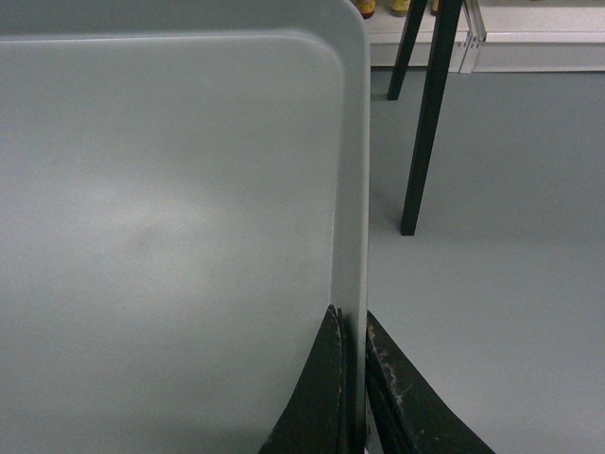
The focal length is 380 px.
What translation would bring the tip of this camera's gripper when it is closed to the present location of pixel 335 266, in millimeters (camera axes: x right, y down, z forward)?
(-1, -13, 9)

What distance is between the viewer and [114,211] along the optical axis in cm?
11.8

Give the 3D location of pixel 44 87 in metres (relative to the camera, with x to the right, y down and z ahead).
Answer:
(-0.099, -0.055, 0.143)

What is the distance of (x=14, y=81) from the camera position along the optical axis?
148 mm

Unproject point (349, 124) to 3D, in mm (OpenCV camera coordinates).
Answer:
(14, -37, 128)

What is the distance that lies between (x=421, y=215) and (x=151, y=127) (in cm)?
101.6

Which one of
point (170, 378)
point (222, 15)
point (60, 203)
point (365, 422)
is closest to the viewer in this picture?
point (365, 422)

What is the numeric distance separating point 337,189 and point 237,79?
0.05 meters

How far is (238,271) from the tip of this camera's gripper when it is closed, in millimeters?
33

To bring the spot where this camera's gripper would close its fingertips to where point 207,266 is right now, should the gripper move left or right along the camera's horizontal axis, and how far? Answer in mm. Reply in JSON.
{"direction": "left", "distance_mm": 38}

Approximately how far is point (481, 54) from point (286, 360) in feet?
4.88

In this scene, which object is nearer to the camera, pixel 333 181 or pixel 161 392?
pixel 161 392

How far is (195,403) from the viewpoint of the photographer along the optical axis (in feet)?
0.32

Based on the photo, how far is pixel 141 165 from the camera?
0.12 metres

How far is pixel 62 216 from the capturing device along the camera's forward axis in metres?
0.12

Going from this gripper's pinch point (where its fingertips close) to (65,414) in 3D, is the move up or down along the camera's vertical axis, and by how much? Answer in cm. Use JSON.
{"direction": "down", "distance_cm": 2.6}

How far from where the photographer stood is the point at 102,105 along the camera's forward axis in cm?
13.6

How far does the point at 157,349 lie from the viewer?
4.09 inches

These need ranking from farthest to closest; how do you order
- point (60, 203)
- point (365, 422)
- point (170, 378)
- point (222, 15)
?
point (222, 15)
point (60, 203)
point (170, 378)
point (365, 422)

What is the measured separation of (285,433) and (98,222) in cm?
9.1

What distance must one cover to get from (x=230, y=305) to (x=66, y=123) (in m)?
0.09

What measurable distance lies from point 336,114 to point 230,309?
0.248ft

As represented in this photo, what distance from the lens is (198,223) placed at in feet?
0.38

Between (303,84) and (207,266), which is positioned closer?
(207,266)

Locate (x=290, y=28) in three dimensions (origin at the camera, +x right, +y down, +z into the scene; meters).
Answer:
(-0.007, -0.078, 0.145)

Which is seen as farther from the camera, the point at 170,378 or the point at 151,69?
the point at 151,69

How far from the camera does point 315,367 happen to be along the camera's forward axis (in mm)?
73
